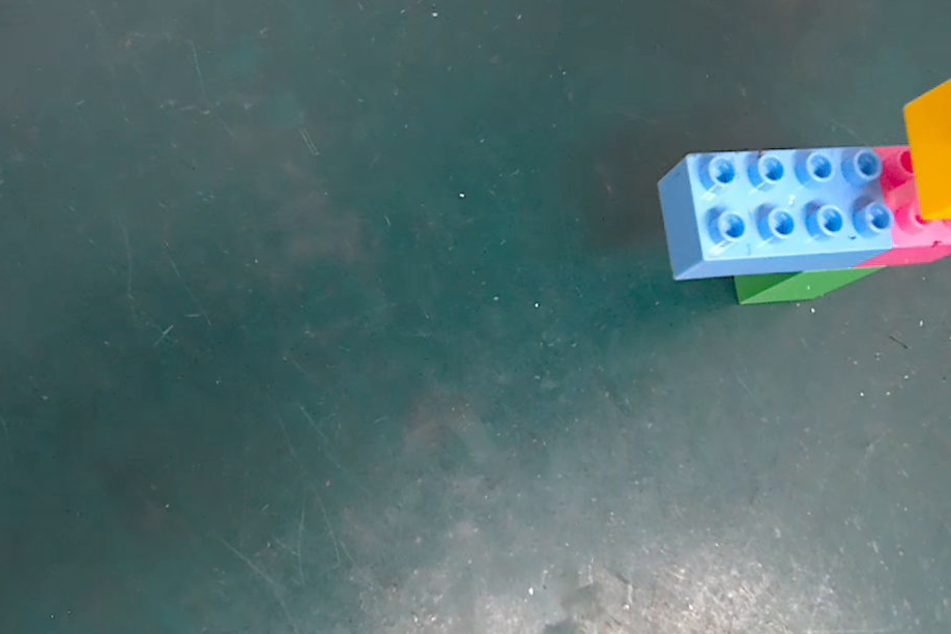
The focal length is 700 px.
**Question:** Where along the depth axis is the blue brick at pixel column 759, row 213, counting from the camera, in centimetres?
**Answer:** 20.5 cm

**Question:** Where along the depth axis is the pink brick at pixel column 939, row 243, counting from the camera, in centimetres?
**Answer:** 21.0 cm

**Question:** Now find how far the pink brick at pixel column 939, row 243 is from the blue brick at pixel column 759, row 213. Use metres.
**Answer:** 0.057 m

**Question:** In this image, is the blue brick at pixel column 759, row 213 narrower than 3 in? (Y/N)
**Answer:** Y

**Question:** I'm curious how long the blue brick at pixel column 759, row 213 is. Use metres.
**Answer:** 0.064 m

